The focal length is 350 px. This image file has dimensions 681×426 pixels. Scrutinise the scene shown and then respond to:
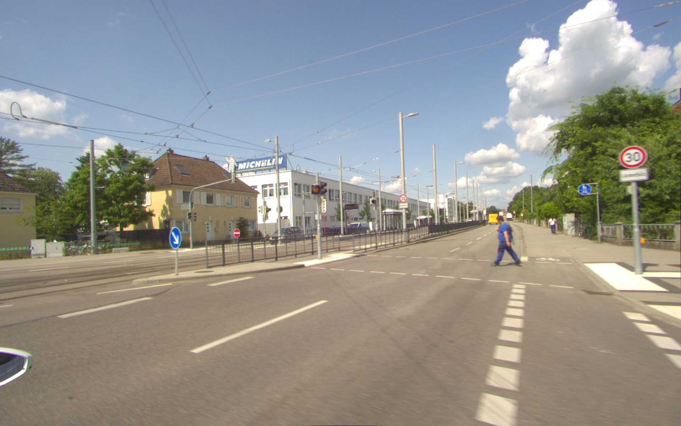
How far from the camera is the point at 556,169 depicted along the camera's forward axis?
27.2 metres

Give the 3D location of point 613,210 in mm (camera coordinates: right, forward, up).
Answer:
(14091, 18028, 432)

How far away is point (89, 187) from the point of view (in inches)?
1199

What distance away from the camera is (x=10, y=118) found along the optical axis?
38.0ft

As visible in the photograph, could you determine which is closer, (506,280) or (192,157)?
(506,280)

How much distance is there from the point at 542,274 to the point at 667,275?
3.09 m

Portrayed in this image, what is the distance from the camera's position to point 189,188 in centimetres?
3629

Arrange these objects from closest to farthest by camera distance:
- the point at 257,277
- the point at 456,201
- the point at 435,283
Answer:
the point at 435,283
the point at 257,277
the point at 456,201

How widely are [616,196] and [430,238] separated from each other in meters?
13.6

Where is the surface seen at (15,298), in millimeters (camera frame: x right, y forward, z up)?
(-7548, 8068, -1745)

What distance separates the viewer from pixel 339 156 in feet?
128

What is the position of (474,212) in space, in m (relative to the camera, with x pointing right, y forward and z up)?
(25.14, 65.83, 1.20)

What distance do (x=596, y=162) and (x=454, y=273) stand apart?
1440cm

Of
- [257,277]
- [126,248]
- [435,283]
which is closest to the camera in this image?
[435,283]

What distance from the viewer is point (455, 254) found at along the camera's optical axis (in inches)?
659

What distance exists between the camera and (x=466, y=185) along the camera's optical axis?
183 feet

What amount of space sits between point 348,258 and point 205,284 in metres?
7.37

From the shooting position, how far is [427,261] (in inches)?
554

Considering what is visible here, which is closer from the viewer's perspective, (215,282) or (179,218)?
(215,282)

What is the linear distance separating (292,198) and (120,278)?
4410cm

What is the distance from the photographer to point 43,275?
507 inches

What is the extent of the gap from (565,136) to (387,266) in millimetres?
23163

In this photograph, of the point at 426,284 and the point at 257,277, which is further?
the point at 257,277
